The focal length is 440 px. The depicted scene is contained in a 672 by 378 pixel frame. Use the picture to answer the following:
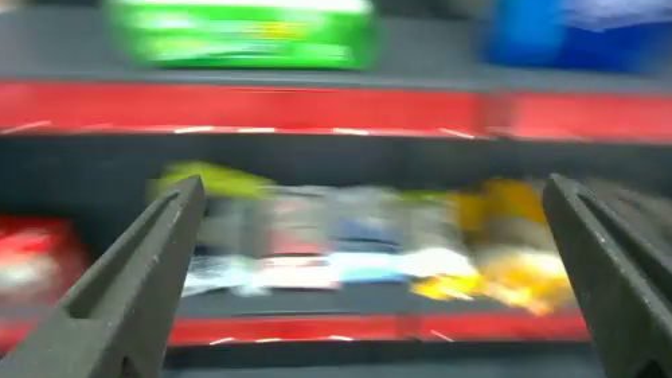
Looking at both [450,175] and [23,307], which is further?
[450,175]

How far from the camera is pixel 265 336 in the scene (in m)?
0.696

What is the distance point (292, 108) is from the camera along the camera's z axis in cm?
37.9

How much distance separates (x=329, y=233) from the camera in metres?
0.755

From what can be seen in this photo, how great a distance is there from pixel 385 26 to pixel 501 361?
3.176ft

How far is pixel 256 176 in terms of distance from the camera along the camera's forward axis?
818 millimetres

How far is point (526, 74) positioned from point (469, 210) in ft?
1.526

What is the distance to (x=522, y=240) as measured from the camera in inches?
30.25

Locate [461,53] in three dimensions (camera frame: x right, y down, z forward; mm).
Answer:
(123, -133, 436)

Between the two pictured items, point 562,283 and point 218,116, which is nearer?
point 218,116

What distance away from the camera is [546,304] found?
72.9 centimetres

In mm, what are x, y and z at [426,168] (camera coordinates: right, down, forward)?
(170, -38, 833)

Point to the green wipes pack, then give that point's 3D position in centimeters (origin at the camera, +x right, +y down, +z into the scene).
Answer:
(238, 19), at (-7.8, -13.6, 35.8)

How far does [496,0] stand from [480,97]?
0.088 m

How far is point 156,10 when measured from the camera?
349 millimetres

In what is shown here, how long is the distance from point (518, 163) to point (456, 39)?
0.452 meters

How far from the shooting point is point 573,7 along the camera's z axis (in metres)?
0.377

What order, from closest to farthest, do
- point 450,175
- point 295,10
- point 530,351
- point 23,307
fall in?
point 295,10 → point 23,307 → point 450,175 → point 530,351
